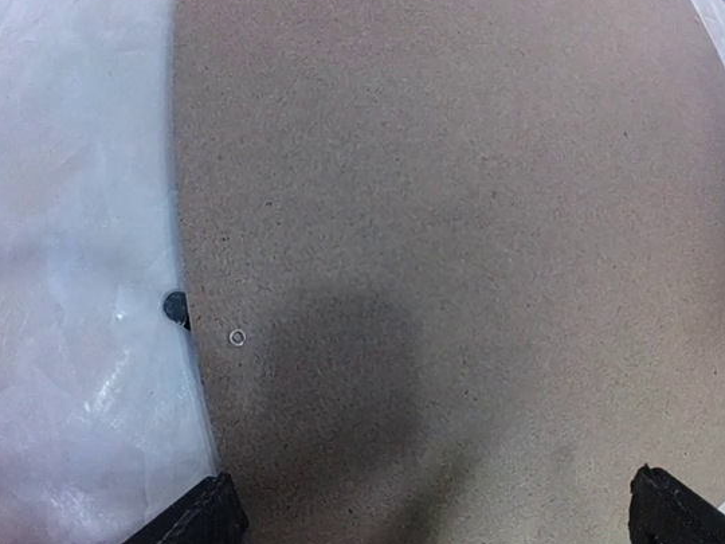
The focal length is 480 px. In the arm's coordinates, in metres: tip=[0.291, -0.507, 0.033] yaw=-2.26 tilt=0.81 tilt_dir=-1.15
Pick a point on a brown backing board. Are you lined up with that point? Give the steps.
Brown backing board: at (481, 222)
Where the gripper would land, going straight down: (396, 487)
Offset right in the picture ≈ 0.028 m
Offset up in the picture ≈ 0.075 m
Picture right, in the arm's axes = (cos(yaw), sin(yaw)) = (cos(-2.26), sin(-2.26)) = (-0.636, -0.772)
Picture up, in the arm's axes = (-sin(yaw), cos(yaw)) = (0.772, -0.636)
Move = offset right × picture right + offset up × picture up = 0.028 × (-0.636, -0.772) + 0.075 × (0.772, -0.636) = (0.040, -0.069) m
New position = tip + move = (0.291, -0.507) + (0.040, -0.069) = (0.331, -0.576) m
Distance to move = √(0.040² + (-0.069)²) = 0.080 m
Lined up (within 0.02 m)? 0.080 ≥ 0.02, so no
